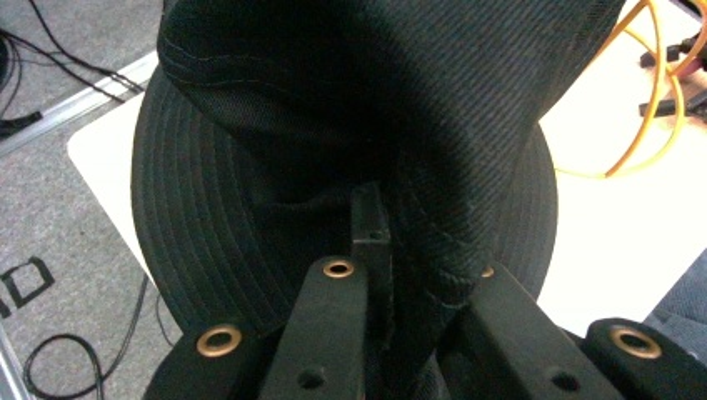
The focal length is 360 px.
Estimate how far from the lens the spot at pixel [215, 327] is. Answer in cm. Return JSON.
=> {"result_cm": 6.4}
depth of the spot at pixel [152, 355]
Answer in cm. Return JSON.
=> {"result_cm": 97.4}
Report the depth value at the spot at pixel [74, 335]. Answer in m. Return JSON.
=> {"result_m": 0.985}
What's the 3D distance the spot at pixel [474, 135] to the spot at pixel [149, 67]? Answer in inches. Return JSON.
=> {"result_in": 55.1}
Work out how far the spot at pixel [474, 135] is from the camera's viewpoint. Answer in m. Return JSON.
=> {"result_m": 0.055}
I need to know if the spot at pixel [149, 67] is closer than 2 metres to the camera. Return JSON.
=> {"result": true}
